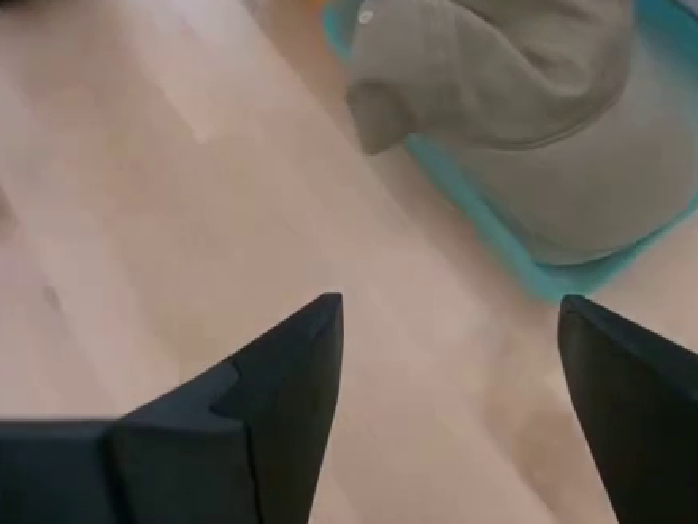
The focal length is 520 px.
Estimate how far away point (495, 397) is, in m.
0.323
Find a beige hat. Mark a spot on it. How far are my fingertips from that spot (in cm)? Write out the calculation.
Where the fingertips would meet: at (456, 327), depth ≈ 10.9 cm
Beige hat: at (500, 61), depth ≈ 25.9 cm
Forward = object depth − fingertip depth = 25.9 − 10.9 = 15.0 cm
Right of the fingertips ≈ 3.7 cm
Down from the fingertips ≈ -10.8 cm
Total distance = √(forward² + right² + down²) = √(15.0² + 3.7² + (-10.8)²) = 18.9 cm
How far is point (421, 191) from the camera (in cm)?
37.0
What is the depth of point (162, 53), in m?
0.423
